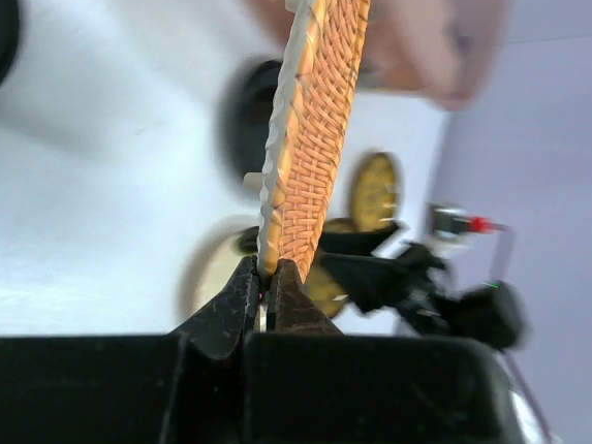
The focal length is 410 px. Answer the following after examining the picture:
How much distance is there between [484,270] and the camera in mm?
823

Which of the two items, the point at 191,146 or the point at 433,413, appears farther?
the point at 191,146

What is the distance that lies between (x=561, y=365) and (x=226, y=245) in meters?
0.651

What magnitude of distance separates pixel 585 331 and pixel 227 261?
652 mm

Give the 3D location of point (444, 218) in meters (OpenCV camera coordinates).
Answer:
(0.168, -0.004, 0.463)

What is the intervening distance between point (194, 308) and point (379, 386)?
40.8 cm

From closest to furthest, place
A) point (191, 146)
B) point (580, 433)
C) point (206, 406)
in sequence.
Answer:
point (206, 406) < point (191, 146) < point (580, 433)

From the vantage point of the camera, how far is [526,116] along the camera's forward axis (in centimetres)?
84.5

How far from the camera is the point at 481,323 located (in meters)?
0.430

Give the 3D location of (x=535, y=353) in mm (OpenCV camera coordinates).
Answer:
(437, 240, 743)

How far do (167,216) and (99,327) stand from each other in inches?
4.43

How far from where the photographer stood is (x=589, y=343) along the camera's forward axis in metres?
0.704

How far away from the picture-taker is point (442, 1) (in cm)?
56.6

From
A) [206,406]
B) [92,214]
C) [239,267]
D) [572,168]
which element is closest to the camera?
[206,406]

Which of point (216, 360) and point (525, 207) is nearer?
point (216, 360)

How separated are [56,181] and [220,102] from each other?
0.580 feet

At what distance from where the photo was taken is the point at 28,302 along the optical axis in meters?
0.290

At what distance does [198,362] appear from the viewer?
4.6 centimetres

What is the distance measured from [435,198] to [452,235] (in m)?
0.471

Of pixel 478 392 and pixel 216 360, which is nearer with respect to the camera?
pixel 478 392

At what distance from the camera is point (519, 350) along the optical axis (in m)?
0.759

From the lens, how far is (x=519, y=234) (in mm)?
803

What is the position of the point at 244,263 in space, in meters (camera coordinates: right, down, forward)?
(-0.017, 0.014, 0.135)
